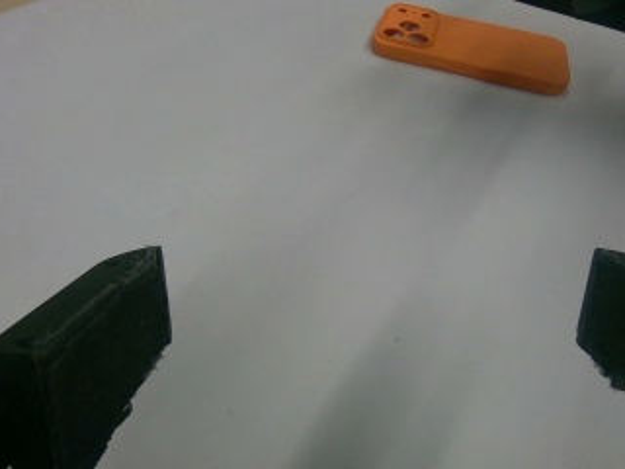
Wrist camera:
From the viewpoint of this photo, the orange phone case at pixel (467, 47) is 324 mm away.
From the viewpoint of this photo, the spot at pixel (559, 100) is 306 mm away.
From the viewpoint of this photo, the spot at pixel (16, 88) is 278 mm away.
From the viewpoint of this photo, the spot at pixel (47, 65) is 296 mm away.
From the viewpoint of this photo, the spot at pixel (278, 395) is 167 mm away.
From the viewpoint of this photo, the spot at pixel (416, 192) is 239 mm away.
